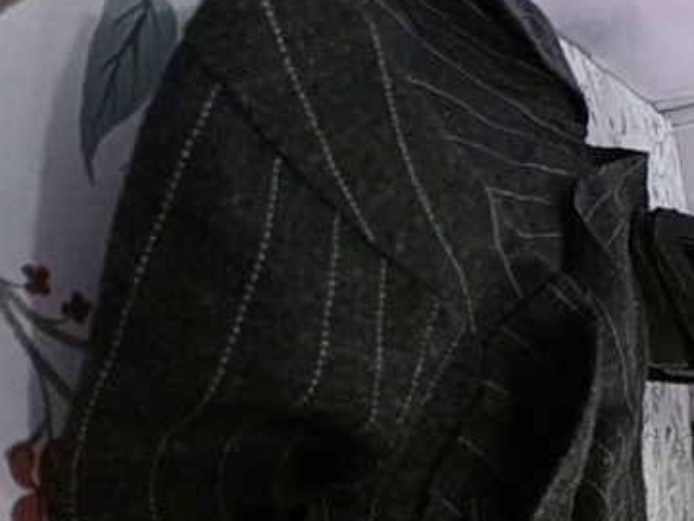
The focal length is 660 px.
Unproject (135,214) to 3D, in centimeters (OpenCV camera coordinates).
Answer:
(-2.5, -0.5, 7.5)

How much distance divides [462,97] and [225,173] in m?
0.101

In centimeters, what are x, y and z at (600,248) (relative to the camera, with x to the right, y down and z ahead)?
(7.6, -0.3, 18.8)

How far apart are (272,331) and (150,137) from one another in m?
0.027

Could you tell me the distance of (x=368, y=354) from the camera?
84 mm

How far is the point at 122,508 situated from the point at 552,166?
6.46 inches

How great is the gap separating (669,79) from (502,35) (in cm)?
42.1

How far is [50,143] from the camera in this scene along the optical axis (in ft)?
0.266

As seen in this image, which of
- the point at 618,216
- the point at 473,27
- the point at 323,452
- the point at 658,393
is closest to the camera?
the point at 323,452

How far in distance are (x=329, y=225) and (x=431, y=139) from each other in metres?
0.022

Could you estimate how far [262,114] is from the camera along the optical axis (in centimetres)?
7.4

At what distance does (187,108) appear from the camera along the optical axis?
0.072 meters

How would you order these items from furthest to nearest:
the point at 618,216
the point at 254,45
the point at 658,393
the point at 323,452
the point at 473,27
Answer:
the point at 658,393 > the point at 618,216 > the point at 473,27 > the point at 323,452 > the point at 254,45

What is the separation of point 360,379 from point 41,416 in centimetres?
4.1

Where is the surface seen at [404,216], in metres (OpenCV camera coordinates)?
(0.008, -0.006, 0.090)

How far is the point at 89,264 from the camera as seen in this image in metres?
0.084

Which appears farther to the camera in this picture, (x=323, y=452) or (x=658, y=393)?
(x=658, y=393)

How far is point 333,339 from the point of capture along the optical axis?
8.1 centimetres

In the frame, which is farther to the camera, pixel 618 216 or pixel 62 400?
pixel 618 216

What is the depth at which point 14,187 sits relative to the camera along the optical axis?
0.249ft

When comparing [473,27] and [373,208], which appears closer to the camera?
[373,208]

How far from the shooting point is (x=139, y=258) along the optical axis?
75mm

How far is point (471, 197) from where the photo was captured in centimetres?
10.0
